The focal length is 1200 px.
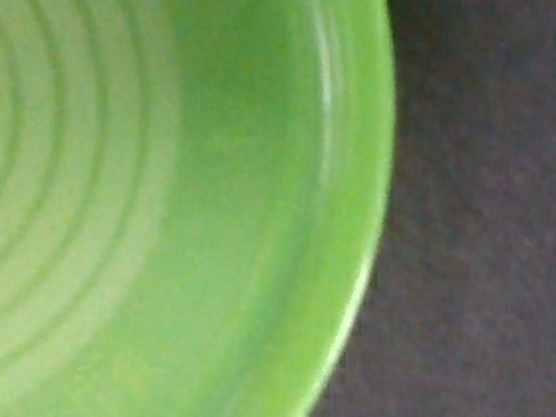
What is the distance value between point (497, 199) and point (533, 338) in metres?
0.02

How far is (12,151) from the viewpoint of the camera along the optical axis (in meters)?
0.20

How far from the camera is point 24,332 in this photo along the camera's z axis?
203mm

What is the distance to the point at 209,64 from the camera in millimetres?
201

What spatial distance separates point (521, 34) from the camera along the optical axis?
0.20m

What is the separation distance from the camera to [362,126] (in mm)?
184

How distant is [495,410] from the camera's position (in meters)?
0.20

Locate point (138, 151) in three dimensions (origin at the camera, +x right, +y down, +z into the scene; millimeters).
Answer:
(-23, -9, 202)

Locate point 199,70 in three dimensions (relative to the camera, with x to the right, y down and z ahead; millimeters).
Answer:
(-13, -23, 201)

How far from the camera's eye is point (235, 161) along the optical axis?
19.9 cm

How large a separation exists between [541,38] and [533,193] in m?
0.03

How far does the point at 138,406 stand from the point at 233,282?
25 millimetres

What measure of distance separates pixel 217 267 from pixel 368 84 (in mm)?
40

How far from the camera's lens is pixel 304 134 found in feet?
0.64

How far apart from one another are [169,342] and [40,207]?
0.03m

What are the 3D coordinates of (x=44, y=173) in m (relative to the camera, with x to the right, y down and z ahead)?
(-0.038, -0.006, 0.204)

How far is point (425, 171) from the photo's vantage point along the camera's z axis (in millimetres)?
199

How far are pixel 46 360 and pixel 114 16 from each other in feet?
0.19
